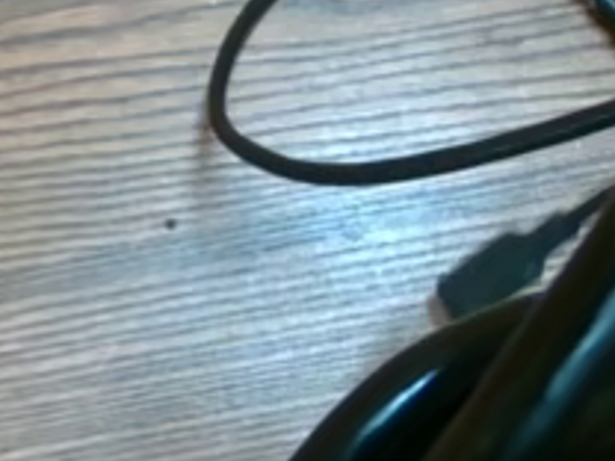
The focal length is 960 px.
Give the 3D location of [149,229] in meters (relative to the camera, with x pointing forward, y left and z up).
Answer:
(0.276, 0.045, 0.000)

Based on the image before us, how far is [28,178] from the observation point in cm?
27.7

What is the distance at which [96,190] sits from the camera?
10.93 inches

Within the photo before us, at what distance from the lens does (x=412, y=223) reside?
28.3 cm

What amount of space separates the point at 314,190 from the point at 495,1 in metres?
0.082

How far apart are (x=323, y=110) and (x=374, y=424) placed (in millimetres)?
210

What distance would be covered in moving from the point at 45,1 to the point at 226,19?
0.053 meters

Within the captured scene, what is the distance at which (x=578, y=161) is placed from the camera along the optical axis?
0.956ft

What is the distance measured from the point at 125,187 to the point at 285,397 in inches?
2.98

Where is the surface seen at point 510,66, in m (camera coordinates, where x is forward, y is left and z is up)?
(0.296, -0.061, 0.049)

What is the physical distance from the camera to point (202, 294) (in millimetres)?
273

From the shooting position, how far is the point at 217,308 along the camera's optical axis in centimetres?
27.3

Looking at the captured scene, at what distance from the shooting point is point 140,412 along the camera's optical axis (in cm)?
26.5

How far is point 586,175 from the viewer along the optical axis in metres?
0.291

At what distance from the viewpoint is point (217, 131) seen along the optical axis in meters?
0.283

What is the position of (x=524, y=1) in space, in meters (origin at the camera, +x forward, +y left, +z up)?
(0.301, -0.066, 0.069)
